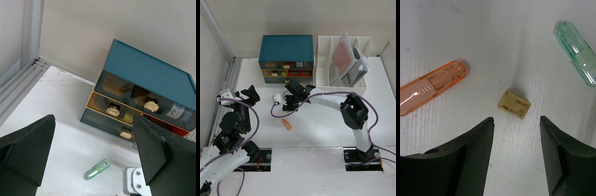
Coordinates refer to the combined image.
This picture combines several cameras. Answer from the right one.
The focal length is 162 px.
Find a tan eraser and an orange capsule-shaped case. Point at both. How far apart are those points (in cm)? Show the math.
Tan eraser: at (514, 104), depth ~ 18.3 cm
Orange capsule-shaped case: at (427, 87), depth ~ 16.2 cm
Difference across the image ~ 8.9 cm
Depth difference = 18.3 - 16.2 = 2.1 cm
Total distance = sqrt(difference across the image**2 + depth difference**2) = sqrt(8.9**2 + 2.1**2) = 9.1 cm
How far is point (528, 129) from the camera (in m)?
0.205
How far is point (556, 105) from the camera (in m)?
0.204
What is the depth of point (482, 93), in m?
0.185
